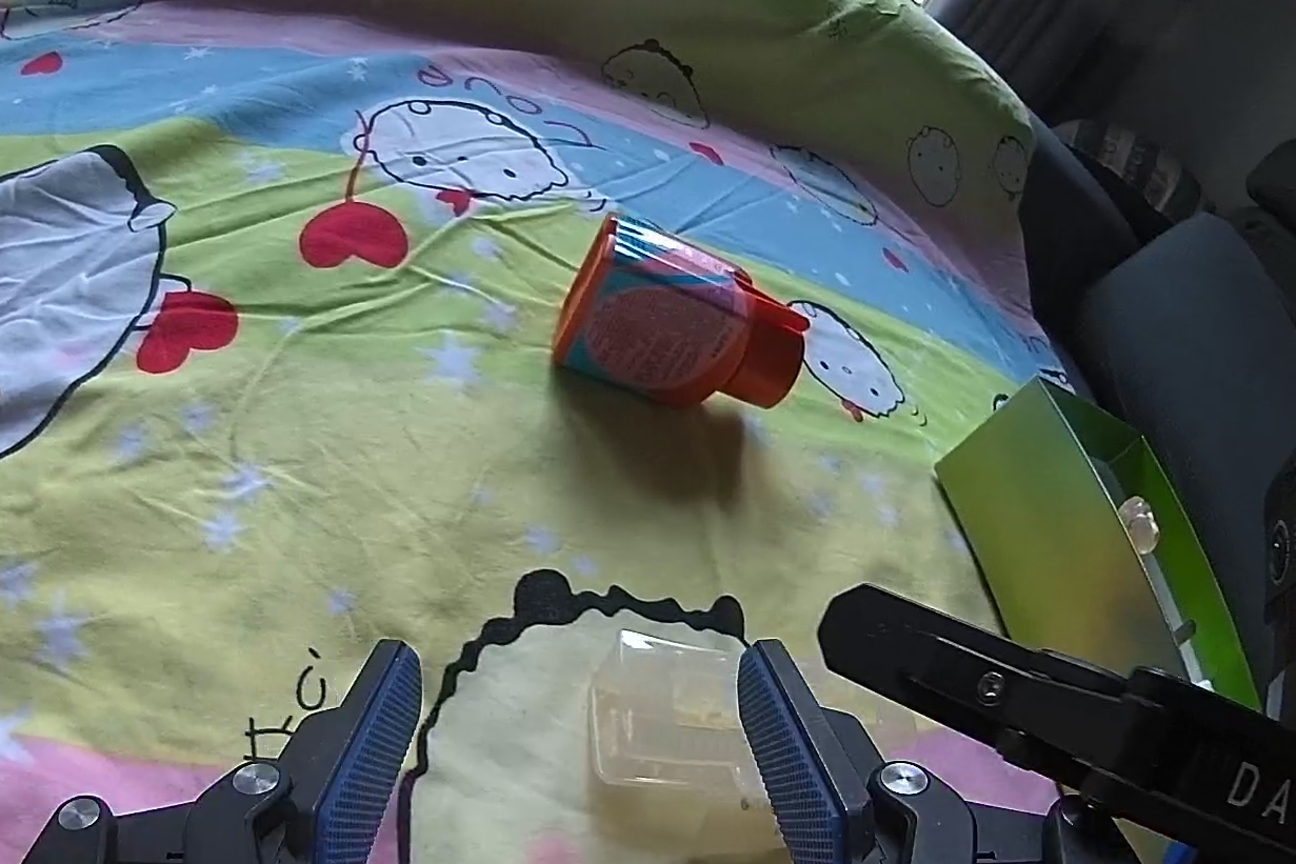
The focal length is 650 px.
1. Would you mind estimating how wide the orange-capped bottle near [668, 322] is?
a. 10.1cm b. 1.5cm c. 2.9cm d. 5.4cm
d
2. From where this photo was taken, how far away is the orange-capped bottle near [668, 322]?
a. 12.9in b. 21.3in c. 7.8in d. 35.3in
c
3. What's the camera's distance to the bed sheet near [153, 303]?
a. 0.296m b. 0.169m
b
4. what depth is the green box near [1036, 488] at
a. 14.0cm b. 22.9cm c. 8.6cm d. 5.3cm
b
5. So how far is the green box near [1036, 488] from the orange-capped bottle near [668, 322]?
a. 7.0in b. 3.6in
a
